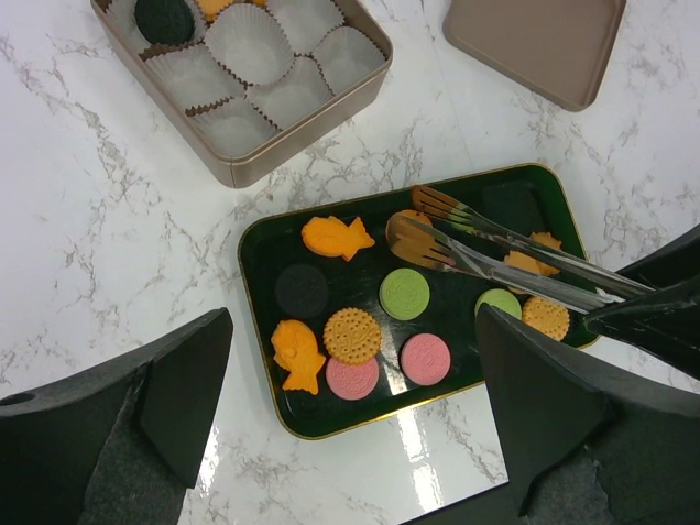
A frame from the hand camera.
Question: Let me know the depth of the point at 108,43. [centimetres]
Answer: ~38.1 cm

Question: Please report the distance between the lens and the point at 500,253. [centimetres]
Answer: ~40.9 cm

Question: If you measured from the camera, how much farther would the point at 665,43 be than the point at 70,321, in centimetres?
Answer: ~17.7 cm

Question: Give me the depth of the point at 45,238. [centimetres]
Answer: ~34.3 cm

